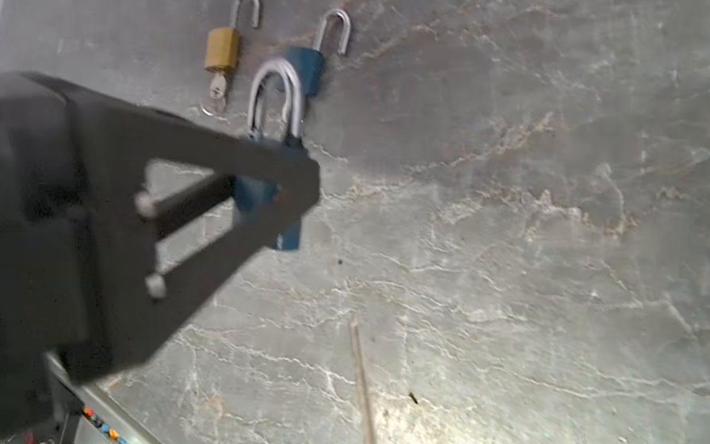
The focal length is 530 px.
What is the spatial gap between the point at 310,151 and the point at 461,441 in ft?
0.536

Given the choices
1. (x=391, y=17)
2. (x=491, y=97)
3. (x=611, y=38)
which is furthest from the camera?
(x=391, y=17)

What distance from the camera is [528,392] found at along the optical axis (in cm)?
21.6

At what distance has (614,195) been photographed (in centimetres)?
20.5

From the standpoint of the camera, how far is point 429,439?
9.45 inches

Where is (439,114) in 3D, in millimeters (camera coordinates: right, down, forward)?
(42, -49, 257)

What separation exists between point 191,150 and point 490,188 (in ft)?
0.456

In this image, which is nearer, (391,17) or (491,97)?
(491,97)

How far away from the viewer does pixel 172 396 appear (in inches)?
13.80

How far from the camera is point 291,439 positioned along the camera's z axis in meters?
0.288

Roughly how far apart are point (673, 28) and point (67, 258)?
217 millimetres

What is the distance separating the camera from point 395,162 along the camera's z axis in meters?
0.269

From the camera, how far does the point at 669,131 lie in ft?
0.643

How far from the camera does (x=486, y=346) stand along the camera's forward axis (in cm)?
22.9

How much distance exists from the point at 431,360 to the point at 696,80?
15.2cm

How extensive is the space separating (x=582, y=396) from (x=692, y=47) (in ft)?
0.433

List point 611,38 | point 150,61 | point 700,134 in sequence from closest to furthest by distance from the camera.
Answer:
point 700,134, point 611,38, point 150,61

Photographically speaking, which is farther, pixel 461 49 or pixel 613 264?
pixel 461 49

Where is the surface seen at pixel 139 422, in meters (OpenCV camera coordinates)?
(-0.142, 0.126, 0.367)

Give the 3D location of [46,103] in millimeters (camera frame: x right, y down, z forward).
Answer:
(-69, -25, 124)

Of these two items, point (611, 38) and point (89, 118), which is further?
point (611, 38)

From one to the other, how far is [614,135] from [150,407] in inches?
12.60

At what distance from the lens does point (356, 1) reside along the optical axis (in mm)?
298
